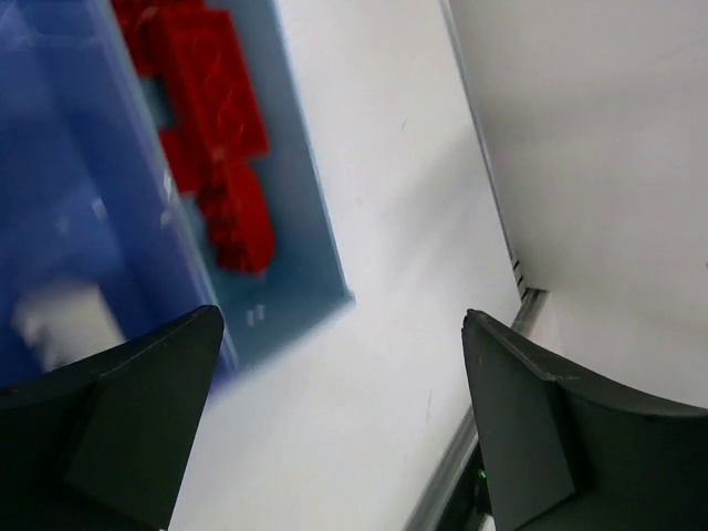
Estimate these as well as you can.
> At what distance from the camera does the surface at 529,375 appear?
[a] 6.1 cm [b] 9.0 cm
b
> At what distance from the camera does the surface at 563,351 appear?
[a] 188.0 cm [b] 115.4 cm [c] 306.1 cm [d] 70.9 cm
d
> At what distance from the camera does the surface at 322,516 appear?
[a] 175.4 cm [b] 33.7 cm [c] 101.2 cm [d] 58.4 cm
b
